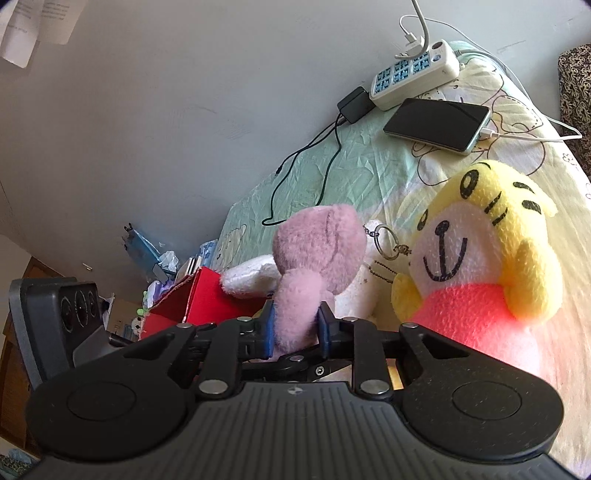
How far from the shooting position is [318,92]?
1.700 feet

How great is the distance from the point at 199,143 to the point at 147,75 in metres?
0.240

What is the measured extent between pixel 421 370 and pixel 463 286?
0.094 meters

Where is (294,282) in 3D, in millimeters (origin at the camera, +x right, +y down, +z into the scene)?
(-2, 22, 140)

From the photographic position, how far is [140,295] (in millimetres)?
1749

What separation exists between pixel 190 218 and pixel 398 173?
0.797 meters

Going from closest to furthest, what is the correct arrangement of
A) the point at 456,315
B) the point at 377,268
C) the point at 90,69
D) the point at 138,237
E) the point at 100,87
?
the point at 456,315 → the point at 377,268 → the point at 90,69 → the point at 100,87 → the point at 138,237

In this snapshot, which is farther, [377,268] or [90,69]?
[90,69]

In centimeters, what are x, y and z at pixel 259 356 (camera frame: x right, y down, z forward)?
(-1.3, 4.2, 9.1)

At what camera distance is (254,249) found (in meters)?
0.564

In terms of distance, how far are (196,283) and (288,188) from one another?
12.73 inches

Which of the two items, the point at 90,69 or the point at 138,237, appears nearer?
the point at 90,69

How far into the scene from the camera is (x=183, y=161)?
0.724 metres

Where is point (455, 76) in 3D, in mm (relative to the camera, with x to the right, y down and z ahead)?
(237, -244, 306)

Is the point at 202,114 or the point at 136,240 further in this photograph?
the point at 136,240

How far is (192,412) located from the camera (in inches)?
1.81

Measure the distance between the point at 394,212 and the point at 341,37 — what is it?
0.365 meters

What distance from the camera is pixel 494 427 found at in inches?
1.37

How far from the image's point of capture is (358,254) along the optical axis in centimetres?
16.0

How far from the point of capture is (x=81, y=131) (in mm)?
638

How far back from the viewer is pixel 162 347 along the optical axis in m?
0.073

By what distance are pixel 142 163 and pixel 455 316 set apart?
2.903ft

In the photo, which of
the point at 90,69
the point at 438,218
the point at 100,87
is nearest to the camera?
the point at 438,218
